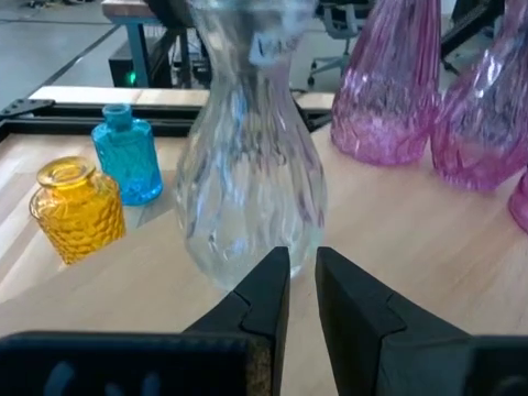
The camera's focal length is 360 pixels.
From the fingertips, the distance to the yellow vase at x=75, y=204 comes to 261 mm.
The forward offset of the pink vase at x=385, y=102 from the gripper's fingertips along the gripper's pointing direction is 130 mm.
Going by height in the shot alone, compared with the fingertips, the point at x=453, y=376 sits lower.
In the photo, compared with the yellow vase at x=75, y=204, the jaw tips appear lower.
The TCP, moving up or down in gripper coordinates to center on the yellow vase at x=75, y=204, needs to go 49 mm down.
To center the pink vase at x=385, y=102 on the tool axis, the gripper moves 58 mm right and 37 mm up.
